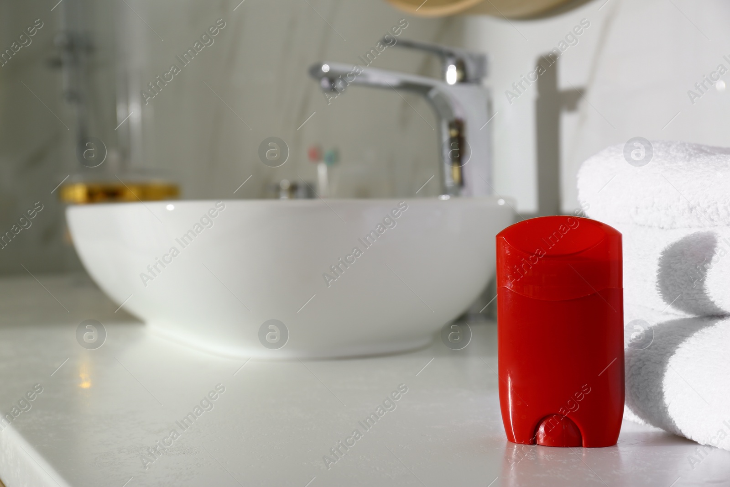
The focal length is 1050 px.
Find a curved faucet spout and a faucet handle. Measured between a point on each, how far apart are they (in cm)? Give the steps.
Curved faucet spout: pixel (425, 89), depth ≈ 94.5 cm
Faucet handle: pixel (452, 60), depth ≈ 95.7 cm
Difference in the image plane ≈ 3.8 cm
Depth difference = 95.7 - 94.5 = 1.2 cm
Distance = √(difference in the image plane² + depth difference²) = √(3.8² + 1.2²) = 4.0 cm
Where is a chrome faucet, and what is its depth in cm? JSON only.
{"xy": [447, 104], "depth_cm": 94.9}
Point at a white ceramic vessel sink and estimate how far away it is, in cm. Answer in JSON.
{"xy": [294, 271], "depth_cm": 78.7}
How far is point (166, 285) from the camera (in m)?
0.836
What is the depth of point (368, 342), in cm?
84.0
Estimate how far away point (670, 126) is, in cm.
82.0
